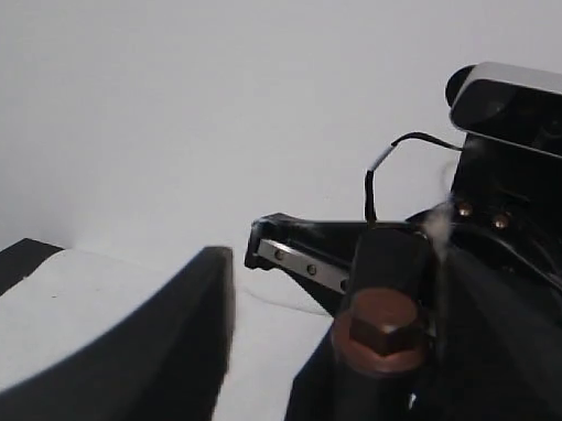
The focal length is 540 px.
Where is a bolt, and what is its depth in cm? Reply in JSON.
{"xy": [385, 324], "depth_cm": 12.3}
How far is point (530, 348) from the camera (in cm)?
7.9
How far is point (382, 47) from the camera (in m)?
0.595
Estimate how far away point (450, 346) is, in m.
0.107
